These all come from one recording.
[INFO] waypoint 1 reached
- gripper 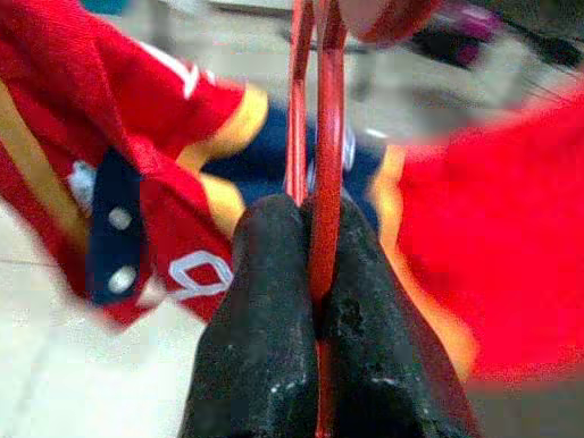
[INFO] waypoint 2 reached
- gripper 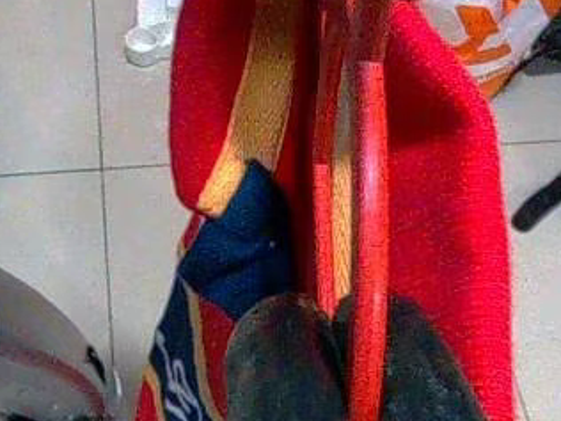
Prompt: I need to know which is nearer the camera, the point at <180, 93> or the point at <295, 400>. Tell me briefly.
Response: the point at <295, 400>

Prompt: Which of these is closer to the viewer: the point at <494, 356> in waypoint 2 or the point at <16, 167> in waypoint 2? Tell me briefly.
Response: Should be the point at <494, 356> in waypoint 2.

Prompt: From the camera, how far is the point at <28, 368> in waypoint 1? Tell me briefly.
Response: Somewhere near 803 millimetres.

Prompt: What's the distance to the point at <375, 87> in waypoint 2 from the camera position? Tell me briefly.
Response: Somewhere near 74 millimetres.

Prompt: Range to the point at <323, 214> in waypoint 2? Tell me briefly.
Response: 128 millimetres from the camera.

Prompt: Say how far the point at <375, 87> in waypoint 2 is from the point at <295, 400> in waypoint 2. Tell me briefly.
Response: About 32 millimetres.

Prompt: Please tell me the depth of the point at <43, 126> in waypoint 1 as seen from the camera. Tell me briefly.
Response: 242 millimetres, roughly.

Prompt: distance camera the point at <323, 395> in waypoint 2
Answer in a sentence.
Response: It's 67 millimetres away.

